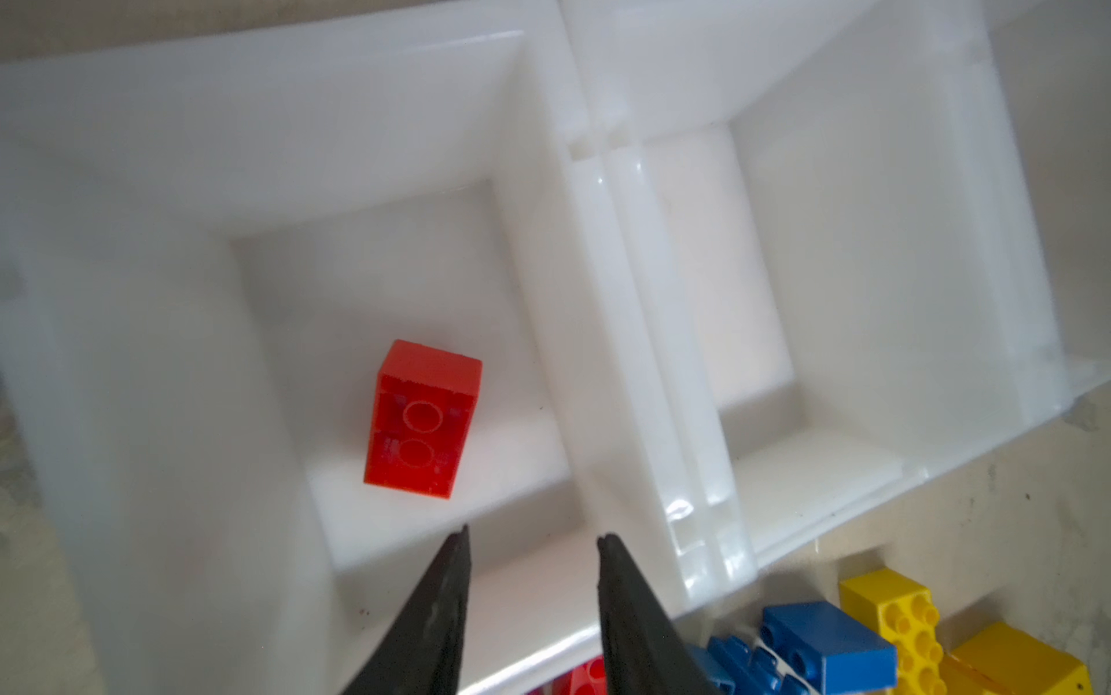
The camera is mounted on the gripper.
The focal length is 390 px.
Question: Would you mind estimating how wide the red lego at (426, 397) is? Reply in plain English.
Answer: About 3.2 centimeters, judging by the image.

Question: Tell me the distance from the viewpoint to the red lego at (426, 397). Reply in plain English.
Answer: It's 12.9 centimeters away.

